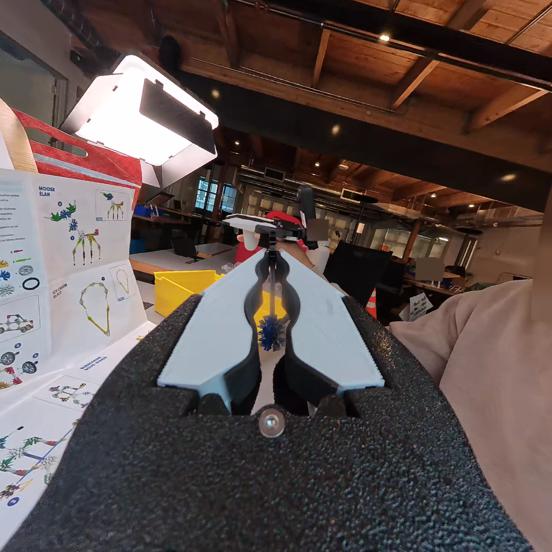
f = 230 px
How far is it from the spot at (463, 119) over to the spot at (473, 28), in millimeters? 1485 mm
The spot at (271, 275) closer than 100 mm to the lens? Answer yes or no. No
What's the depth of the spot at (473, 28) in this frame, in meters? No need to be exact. 2.33 m
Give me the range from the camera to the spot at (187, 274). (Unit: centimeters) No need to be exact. 67 cm
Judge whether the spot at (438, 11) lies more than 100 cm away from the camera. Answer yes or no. Yes
